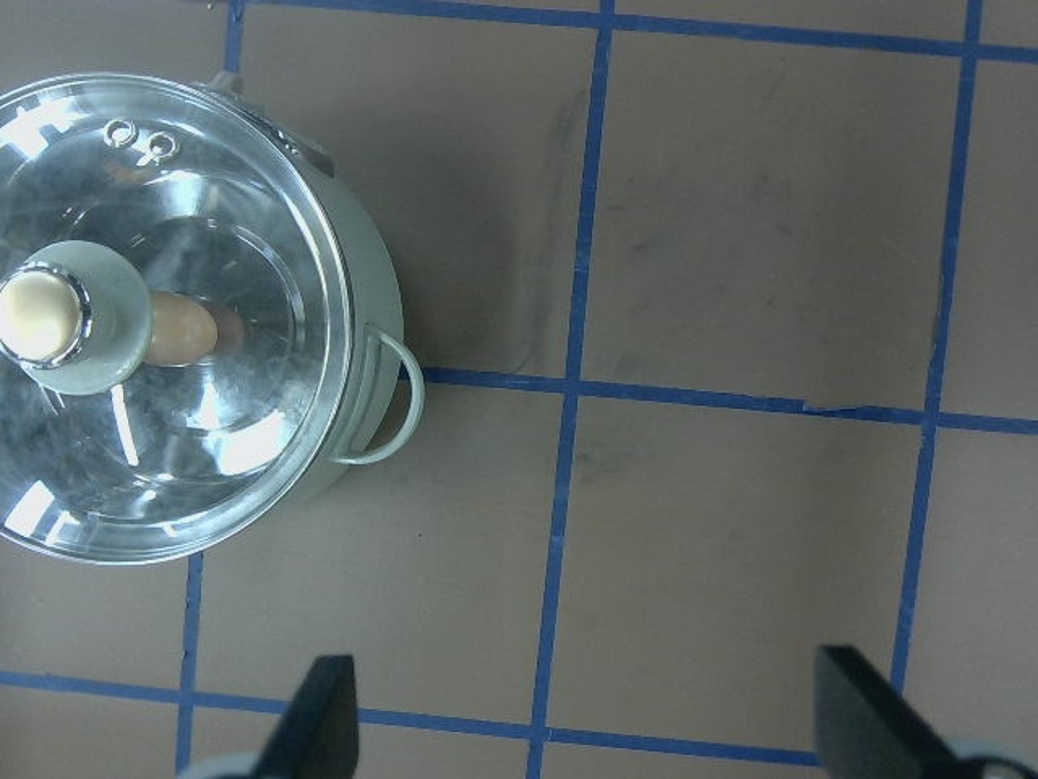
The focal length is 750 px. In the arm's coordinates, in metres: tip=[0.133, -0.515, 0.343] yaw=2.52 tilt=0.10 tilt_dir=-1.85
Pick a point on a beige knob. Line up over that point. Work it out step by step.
Beige knob: pixel (41, 317)
Going straight down, the gripper lands at: (560, 475)
Gap right in the image ≈ -0.212 m
Gap up in the image ≈ 0.092 m
Image right, in the arm's axes = (cos(yaw), sin(yaw)) = (cos(2.52), sin(2.52)) = (-0.813, 0.582)
Image up, in the arm's axes = (-sin(yaw), cos(yaw)) = (-0.582, -0.813)
Move = gap right × image right + gap up × image up = -0.212 × (-0.813, 0.582) + 0.092 × (-0.582, -0.813) = (0.119, -0.198) m
Target = tip + move = (0.133, -0.515) + (0.119, -0.198) = (0.252, -0.713) m
Length of the move = √(0.119² + (-0.198)²) = 0.231 m
Lined up to begin with (within 0.02 m)? 0.231 ≥ 0.02, so no
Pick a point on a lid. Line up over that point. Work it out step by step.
Lid: pixel (174, 299)
Going straight down, the gripper lands at: (560, 475)
Gap right in the image ≈ -0.216 m
Gap up in the image ≈ 0.112 m
Image right, in the arm's axes = (cos(yaw), sin(yaw)) = (cos(2.52), sin(2.52)) = (-0.813, 0.582)
Image up, in the arm's axes = (-sin(yaw), cos(yaw)) = (-0.582, -0.813)
Move = gap right × image right + gap up × image up = -0.216 × (-0.813, 0.582) + 0.112 × (-0.582, -0.813) = (0.110, -0.217) m
Target = tip + move = (0.133, -0.515) + (0.110, -0.217) = (0.243, -0.732) m
Length of the move = √(0.110² + (-0.217)²) = 0.243 m
Lined up to begin with (within 0.02 m)? 0.243 ≥ 0.02, so no
